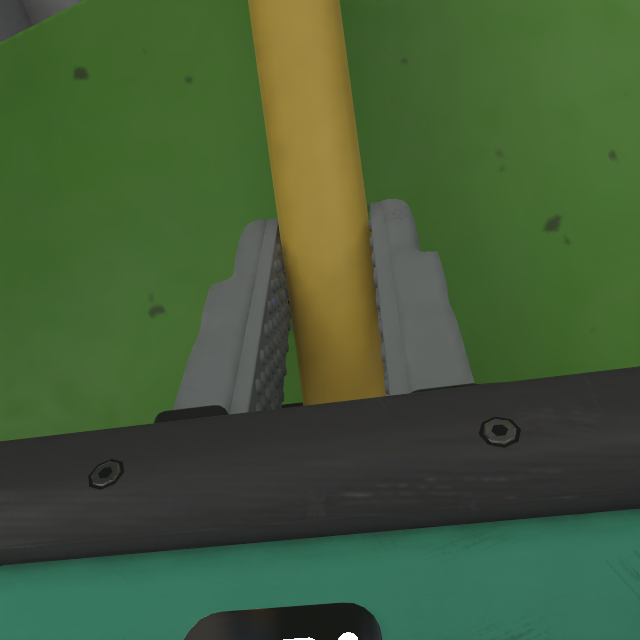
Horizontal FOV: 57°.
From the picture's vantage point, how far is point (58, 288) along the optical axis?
24.0cm

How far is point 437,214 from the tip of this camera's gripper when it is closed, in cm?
7.2

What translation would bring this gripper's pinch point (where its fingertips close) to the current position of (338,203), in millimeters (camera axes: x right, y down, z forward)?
(2, -7, -19)

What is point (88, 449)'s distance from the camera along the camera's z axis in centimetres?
8.2

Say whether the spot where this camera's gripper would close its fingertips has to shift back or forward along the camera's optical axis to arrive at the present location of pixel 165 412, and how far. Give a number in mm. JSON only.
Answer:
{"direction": "back", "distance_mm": 65}

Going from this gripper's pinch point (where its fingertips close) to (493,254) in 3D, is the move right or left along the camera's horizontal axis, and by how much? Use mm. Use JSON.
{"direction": "right", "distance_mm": 62}

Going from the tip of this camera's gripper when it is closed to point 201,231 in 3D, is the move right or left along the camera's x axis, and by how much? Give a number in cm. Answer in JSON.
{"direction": "left", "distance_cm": 4.9}

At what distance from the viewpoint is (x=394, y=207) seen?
0.149 meters

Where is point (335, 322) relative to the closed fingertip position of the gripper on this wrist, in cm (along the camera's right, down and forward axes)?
(0.1, 2.2, -1.8)

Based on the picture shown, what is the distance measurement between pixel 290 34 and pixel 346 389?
88mm

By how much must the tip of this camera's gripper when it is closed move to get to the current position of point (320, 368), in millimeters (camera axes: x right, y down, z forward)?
(-3, 34, -17)

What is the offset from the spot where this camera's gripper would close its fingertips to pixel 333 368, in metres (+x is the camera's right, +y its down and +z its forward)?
(0.001, 0.034, -0.017)

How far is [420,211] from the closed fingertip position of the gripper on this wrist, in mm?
69

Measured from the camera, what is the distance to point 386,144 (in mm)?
219

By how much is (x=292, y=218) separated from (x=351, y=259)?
0.018m

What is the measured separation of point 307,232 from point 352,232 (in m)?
0.011

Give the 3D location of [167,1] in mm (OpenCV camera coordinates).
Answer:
(-57, -120, 222)

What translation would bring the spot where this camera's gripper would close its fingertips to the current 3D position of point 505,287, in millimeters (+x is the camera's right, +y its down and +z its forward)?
(66, 10, 56)

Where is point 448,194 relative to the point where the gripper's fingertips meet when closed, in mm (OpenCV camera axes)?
(45, -25, 55)

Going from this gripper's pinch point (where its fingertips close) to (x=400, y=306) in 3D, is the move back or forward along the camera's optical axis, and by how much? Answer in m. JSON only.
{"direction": "back", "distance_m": 0.047}
